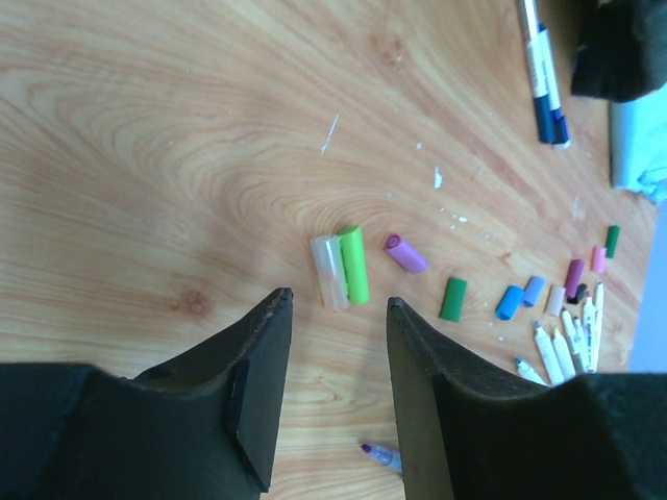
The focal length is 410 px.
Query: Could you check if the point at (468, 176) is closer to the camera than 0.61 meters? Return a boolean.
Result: True
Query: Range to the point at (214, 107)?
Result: 0.164 meters
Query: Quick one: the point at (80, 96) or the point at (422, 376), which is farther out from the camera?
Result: The point at (80, 96)
